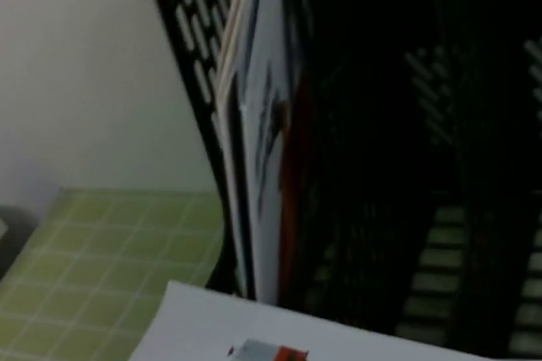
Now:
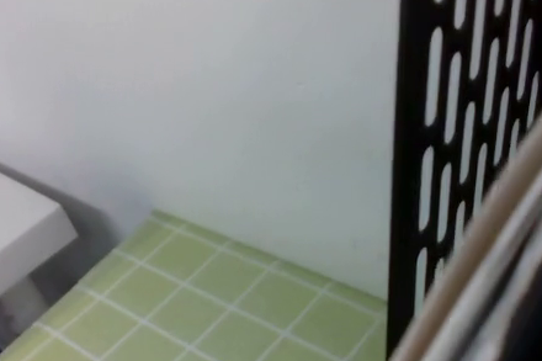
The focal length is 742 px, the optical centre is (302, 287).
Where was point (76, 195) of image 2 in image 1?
[0, 202]
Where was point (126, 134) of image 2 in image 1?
[26, 136]
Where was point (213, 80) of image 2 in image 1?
[79, 76]
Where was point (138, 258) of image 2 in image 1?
[60, 221]
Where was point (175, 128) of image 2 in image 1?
[61, 119]
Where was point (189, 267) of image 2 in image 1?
[98, 216]
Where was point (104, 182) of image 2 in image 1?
[16, 181]
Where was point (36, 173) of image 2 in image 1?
out of view
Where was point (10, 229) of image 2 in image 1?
out of view
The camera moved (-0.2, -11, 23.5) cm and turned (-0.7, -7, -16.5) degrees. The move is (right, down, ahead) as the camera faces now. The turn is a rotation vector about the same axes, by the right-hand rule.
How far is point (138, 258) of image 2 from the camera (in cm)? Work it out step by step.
In image 1: (60, 221)
Lens distortion: small
Without the rotation = (60, 221) rotated by (0.7, 7, 16.5) degrees = (184, 163)
Disparity in y = 163 - 258 = -95 px
Pixels from centre = 163 - 287 = -124 px
Depth = (focal length * move down - pixels from centre * move ahead) / disparity = (742 * (-11) - (-124) * 23.5) / (-95) = (-8162 - (-2914)) / (-95) = -5248 / (-95) = 55.2 cm
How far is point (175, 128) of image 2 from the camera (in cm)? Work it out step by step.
In image 1: (61, 119)
Lens distortion: small
Without the rotation = (61, 119) rotated by (0.7, 7, 16.5) degrees = (213, 67)
Disparity in y = 67 - 128 = -61 px
Pixels from centre = 67 - 287 = -220 px
Depth = (focal length * move down - pixels from centre * move ahead) / disparity = (742 * (-11) - (-220) * 23.5) / (-61) = (-8162 - (-5170)) / (-61) = -2992 / (-61) = 49.0 cm
